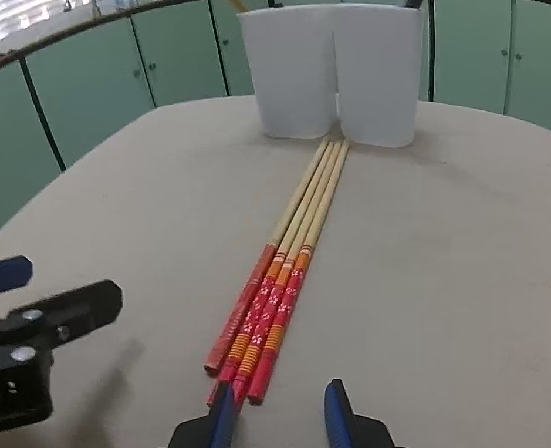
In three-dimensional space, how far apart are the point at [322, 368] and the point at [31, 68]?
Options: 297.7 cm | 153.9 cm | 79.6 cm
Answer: 153.9 cm
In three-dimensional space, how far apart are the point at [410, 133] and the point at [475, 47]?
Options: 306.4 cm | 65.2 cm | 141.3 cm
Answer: 141.3 cm
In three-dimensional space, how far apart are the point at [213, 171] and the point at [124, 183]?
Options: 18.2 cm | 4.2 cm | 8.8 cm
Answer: 8.8 cm
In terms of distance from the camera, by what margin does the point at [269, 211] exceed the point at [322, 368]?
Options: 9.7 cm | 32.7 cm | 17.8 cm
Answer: 9.7 cm
